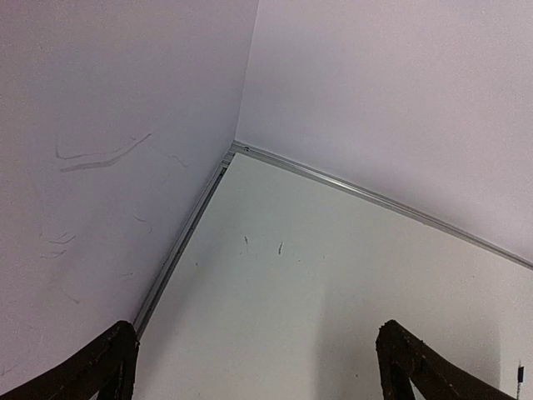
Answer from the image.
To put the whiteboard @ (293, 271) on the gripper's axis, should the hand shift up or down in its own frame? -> Down.
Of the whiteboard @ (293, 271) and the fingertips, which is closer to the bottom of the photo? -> The fingertips.
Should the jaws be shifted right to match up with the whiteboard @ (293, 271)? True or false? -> True.
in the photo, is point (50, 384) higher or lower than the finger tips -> Lower.
